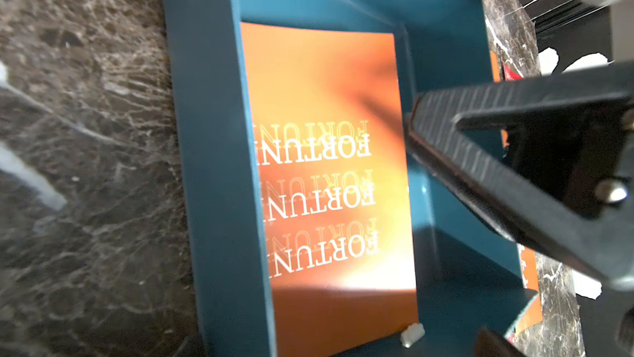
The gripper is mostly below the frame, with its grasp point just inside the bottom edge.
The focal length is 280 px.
<question>In the end effector's frame, what is the left/right and up/down move toward the big-lettered orange postcard near column 322, row 78? Give it in inches. Return JSON. Positive means right and down.</question>
<answer>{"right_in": -0.3, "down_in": -2.8}</answer>
<question>Distance from the jaw tips to the big-lettered orange postcard near column 322, row 78 along the approach axis? Give it in inches. Return JSON.</question>
<answer>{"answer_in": 3.0}</answer>
